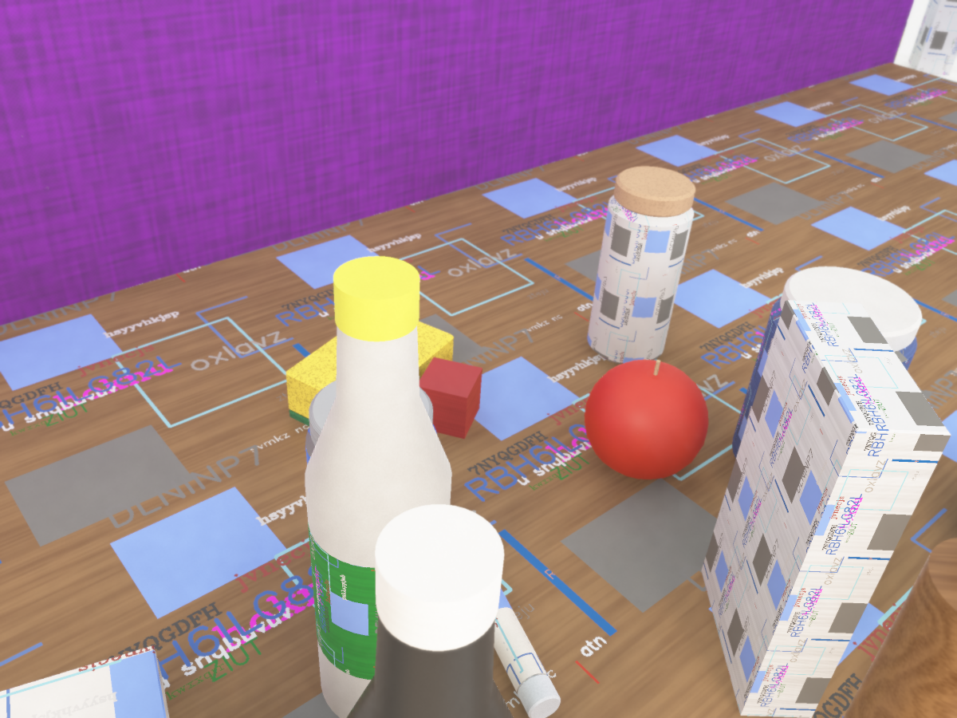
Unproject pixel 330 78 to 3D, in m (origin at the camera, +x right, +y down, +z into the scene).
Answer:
(-0.127, -0.242, 0.745)

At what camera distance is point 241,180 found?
73.6 cm

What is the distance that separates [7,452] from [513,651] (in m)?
0.35

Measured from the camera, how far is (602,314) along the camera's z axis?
0.65 meters

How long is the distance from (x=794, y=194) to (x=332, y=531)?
77.5 cm

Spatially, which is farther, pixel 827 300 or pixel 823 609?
pixel 827 300

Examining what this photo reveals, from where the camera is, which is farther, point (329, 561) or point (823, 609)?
point (823, 609)

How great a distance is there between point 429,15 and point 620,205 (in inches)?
11.95

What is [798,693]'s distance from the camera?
1.369 feet

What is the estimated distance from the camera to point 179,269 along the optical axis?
738mm

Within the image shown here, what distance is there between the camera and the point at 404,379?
0.31 m

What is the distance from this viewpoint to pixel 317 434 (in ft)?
1.33

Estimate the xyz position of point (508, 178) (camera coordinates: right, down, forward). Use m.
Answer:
(0.033, -0.197, 0.941)

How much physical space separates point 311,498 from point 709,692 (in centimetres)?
23.7

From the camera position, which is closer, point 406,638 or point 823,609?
point 406,638

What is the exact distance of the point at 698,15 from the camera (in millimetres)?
1027

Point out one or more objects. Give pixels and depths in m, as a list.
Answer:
- box (815, 503): 0.353 m
- jar (640, 263): 0.609 m

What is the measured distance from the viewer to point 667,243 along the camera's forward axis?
0.60 metres
